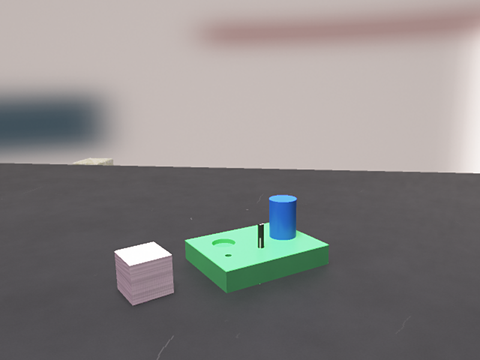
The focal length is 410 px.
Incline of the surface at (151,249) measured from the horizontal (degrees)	0 deg
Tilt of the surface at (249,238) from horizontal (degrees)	0 deg
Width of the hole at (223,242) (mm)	19 millimetres
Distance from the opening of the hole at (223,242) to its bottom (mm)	4 millimetres
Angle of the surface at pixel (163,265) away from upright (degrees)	0 deg
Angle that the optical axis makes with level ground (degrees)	12 deg
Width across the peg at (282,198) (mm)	23 millimetres
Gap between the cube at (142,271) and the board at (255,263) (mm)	32 millimetres
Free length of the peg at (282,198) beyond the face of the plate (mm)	33 millimetres
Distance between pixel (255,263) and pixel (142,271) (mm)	79 millimetres
